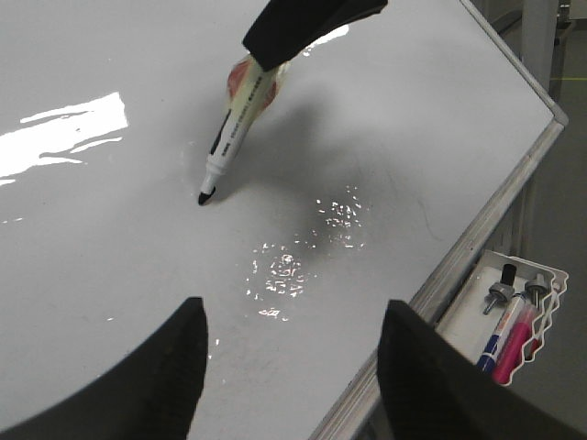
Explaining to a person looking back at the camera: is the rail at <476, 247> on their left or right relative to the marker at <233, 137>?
Left.
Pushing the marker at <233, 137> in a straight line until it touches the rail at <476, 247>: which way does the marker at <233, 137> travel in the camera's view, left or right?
Right.
